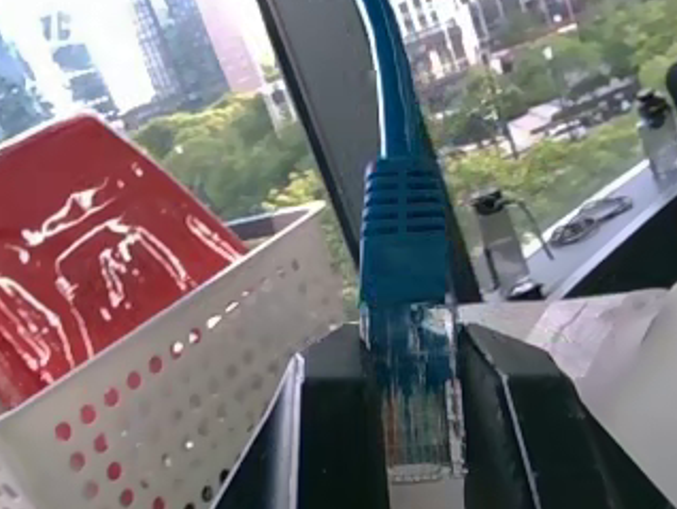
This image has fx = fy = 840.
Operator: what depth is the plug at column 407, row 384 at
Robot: 9.4 centimeters
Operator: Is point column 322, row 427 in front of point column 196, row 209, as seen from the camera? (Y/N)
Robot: Y
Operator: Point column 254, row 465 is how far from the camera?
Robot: 7.4 centimeters
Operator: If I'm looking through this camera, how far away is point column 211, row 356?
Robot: 43.2 centimeters
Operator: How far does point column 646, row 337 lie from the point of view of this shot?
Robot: 49.8 centimeters
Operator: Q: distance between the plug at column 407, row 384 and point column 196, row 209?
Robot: 45.2 centimeters
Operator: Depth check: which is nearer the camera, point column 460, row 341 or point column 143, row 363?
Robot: point column 460, row 341
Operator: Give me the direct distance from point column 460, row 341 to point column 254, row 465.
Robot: 3.3 centimeters
